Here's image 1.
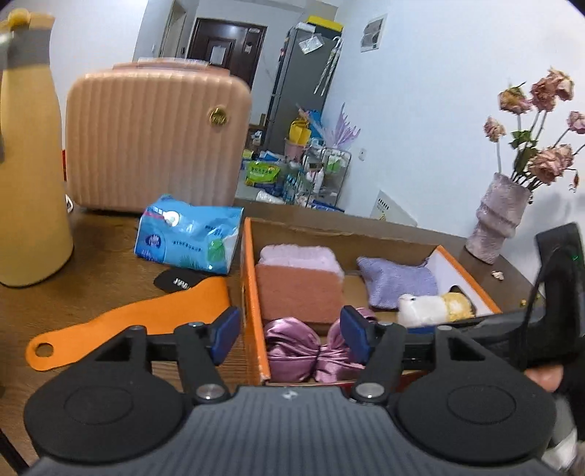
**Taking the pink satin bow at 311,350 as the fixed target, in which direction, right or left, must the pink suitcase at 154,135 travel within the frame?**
right

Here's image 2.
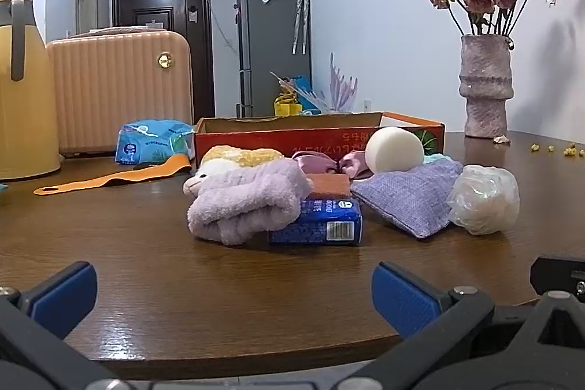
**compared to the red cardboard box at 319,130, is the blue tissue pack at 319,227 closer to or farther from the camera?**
closer

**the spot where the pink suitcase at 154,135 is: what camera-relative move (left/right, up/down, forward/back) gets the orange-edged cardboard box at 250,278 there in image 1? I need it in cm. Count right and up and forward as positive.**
(-16.2, 18.5, 10.0)

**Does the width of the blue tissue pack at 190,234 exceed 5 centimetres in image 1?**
yes

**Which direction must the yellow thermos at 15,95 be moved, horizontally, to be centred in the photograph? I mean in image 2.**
right

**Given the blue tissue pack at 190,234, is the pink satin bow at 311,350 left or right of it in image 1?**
right

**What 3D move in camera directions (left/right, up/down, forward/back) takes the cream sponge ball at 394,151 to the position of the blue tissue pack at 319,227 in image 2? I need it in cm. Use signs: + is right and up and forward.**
(-10.1, -6.2, -10.1)

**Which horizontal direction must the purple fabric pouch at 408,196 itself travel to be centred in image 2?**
left

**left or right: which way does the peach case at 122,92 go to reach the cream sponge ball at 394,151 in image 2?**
right

